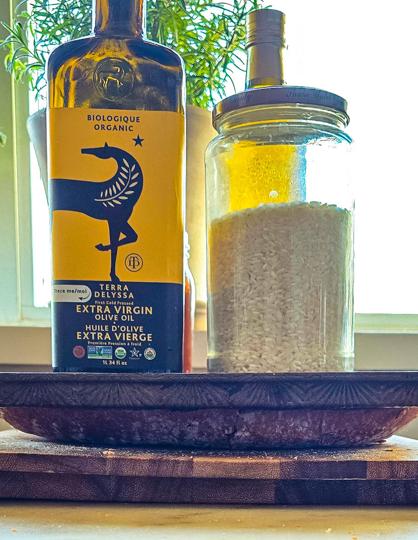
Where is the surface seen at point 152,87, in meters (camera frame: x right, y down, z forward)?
(-0.04, -0.14, 0.47)

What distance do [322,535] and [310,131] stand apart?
0.33 meters

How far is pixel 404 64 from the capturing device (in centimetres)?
94

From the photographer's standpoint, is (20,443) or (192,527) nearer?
(192,527)

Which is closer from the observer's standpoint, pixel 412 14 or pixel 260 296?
pixel 260 296

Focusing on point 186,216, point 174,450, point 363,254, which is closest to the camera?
point 174,450

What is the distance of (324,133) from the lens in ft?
1.73

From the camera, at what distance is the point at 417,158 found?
3.08 ft

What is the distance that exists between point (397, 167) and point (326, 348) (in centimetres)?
55

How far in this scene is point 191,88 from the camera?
72cm

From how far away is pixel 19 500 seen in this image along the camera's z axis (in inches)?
16.0

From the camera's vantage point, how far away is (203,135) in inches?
27.2

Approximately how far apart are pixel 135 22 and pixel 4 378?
30 cm

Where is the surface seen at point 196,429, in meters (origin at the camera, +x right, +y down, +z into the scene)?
(-0.01, 0.11, 0.42)

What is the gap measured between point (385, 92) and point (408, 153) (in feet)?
0.33

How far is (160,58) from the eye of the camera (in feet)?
1.55

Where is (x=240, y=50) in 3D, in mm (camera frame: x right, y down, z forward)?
(39, -278, 761)

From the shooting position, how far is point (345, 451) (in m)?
0.42

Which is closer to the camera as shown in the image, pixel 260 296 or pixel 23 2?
pixel 260 296

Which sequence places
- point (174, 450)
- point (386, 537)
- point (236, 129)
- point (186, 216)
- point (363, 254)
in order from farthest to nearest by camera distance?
point (363, 254) → point (186, 216) → point (236, 129) → point (174, 450) → point (386, 537)

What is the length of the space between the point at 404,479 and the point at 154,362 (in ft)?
0.63

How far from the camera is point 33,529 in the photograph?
1.10 feet

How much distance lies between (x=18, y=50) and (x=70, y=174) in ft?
1.24
